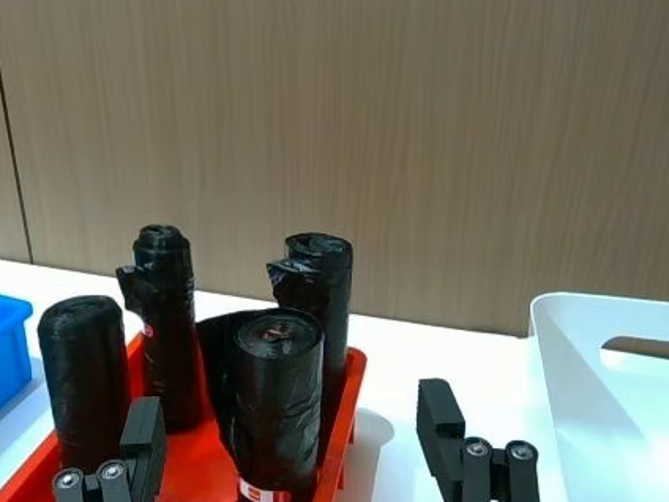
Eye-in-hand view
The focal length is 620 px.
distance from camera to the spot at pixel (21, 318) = 49.7 cm
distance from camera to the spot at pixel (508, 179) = 57.2 cm
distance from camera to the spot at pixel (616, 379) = 48.3 cm
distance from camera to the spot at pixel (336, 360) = 43.0 cm
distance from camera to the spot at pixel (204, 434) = 48.0 cm
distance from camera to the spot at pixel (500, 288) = 61.8 cm
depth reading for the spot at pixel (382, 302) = 65.5 cm
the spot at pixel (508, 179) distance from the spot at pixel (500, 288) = 11.0 cm
